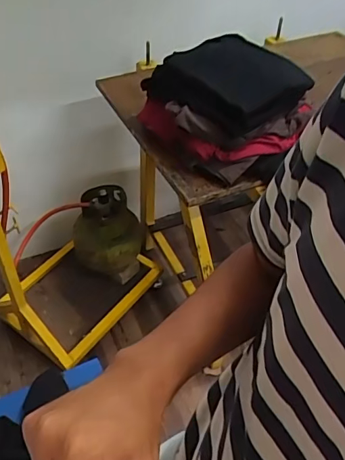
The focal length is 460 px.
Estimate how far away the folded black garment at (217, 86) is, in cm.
105.1
